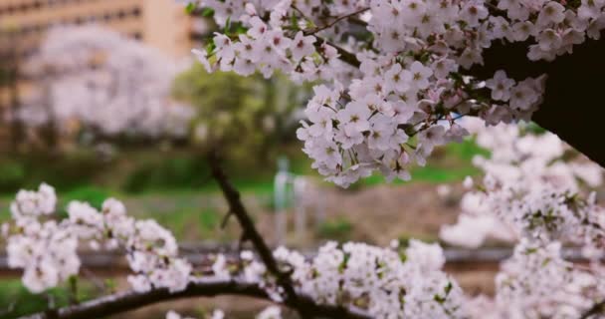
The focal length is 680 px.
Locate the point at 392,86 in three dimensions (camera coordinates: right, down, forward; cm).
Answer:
(18, -15, 135)

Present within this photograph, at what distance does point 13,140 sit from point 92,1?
64.4ft

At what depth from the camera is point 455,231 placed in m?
11.5

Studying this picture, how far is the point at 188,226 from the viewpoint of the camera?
15.8 meters

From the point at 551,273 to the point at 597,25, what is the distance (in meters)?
1.86

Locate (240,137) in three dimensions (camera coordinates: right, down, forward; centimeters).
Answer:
(-192, -69, 2089)

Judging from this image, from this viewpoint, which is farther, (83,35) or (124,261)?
(83,35)

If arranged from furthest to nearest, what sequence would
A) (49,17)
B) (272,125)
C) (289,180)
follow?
(49,17)
(272,125)
(289,180)

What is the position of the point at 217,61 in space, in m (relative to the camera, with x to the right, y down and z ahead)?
(-0.19, -0.22, 1.49)

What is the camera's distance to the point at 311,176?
19188mm

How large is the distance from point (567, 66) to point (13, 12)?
2080 inches

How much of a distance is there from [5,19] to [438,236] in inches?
1718

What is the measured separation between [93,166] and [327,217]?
11.0 metres

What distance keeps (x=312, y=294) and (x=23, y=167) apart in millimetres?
22725

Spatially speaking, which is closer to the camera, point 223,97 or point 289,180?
point 289,180

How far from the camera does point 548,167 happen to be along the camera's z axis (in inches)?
287

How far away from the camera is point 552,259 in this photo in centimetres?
288

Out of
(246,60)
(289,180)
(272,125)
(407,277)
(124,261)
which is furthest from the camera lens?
(272,125)

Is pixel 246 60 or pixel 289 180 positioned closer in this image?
pixel 246 60

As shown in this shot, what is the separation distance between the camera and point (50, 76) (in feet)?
92.9

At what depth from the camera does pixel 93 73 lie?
95.8ft

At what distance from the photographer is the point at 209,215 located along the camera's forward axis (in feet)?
51.3

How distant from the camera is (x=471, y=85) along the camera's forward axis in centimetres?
155
